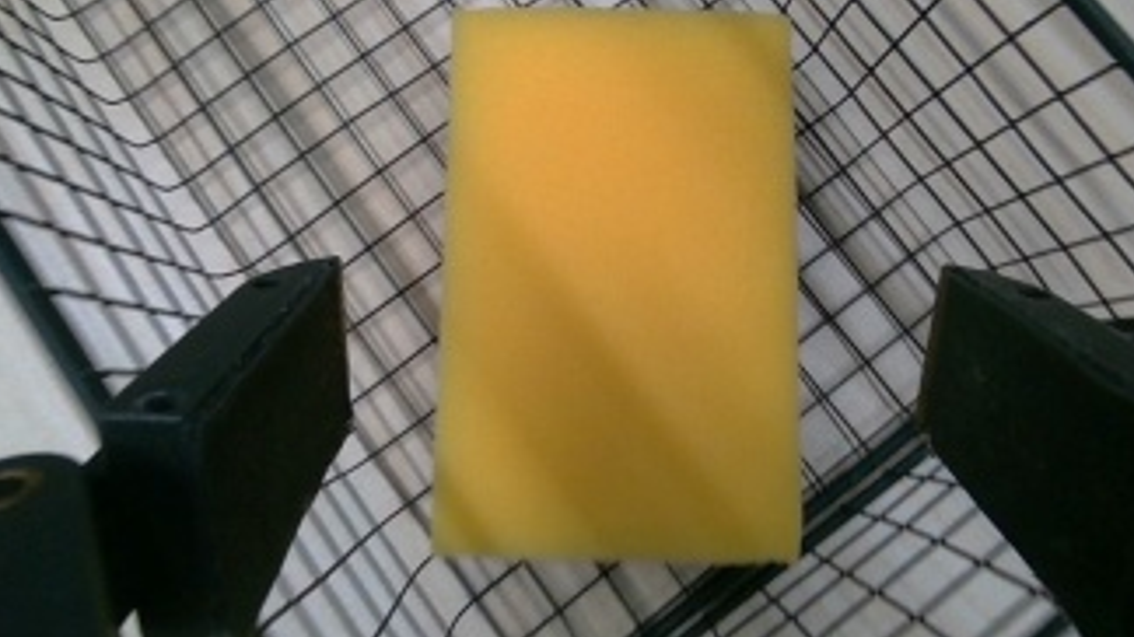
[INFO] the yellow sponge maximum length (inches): 4.2
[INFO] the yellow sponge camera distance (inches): 5.8
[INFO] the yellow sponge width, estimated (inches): 2.6
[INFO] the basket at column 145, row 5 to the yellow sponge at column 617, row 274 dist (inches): 5.5
